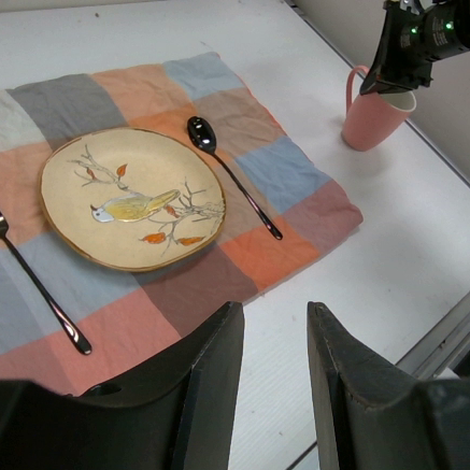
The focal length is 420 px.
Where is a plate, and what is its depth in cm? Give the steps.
Pixel: (129, 196)
Edges: (52, 224), (212, 171)
Apparent size = √((212 - 52)² + (224 - 171)²) = 169 px
Actual size ≈ 19.2 cm
Distance from the camera = focal length · actual size / apparent size = 420 · 19.2 / 169 = 47.7 cm
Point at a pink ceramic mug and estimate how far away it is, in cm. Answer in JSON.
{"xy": [375, 115], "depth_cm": 62.8}
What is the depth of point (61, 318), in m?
0.391
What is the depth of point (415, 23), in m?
0.487
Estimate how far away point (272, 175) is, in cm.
57.6
